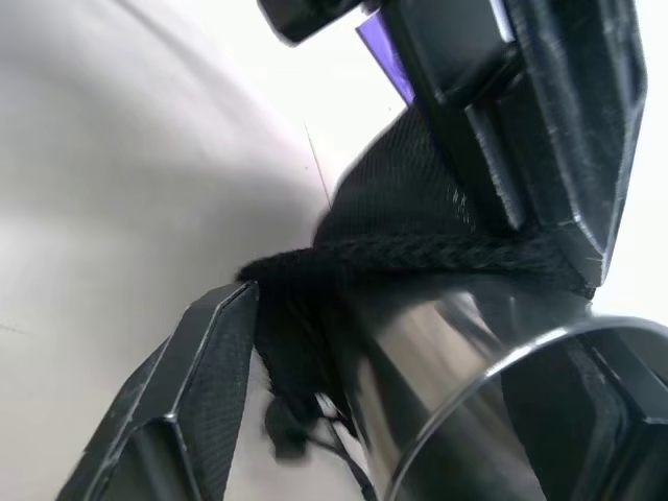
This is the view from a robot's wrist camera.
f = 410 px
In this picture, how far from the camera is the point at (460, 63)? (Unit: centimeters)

6.1

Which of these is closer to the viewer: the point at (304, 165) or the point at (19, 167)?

point at (19, 167)

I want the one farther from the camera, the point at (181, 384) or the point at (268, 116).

point at (268, 116)

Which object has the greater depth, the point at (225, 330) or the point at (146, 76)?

point at (146, 76)

